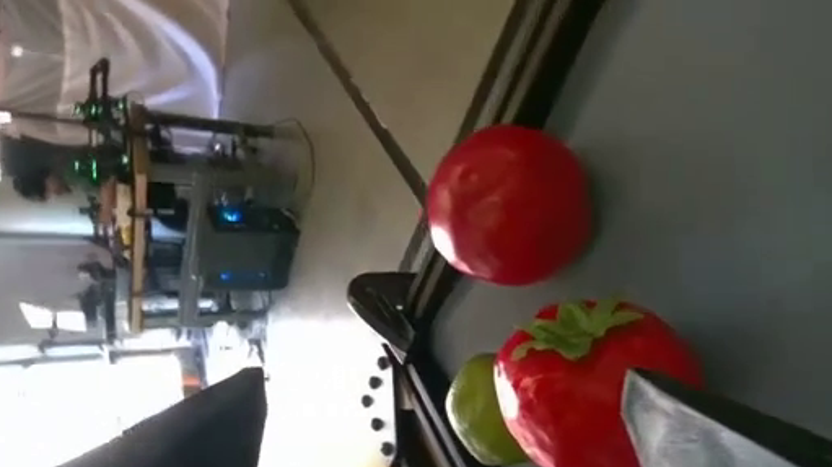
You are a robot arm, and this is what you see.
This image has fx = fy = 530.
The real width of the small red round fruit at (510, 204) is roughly 2.6 inches.
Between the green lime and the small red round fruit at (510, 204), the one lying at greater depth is the green lime.
